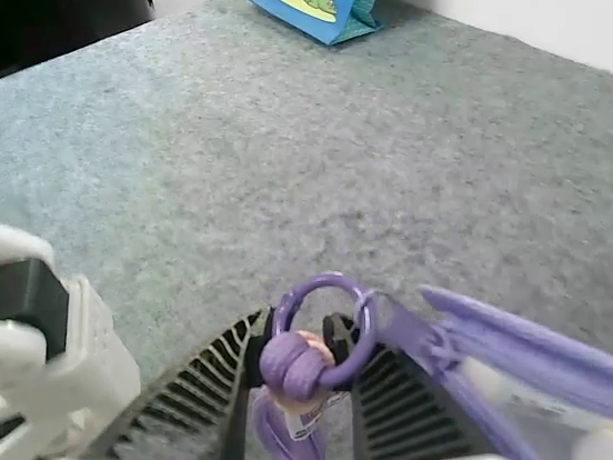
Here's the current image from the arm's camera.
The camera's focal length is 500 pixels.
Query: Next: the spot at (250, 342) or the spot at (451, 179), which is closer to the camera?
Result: the spot at (250, 342)
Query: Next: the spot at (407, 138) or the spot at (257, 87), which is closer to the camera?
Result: the spot at (407, 138)
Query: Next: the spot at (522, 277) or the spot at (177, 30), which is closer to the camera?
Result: the spot at (522, 277)
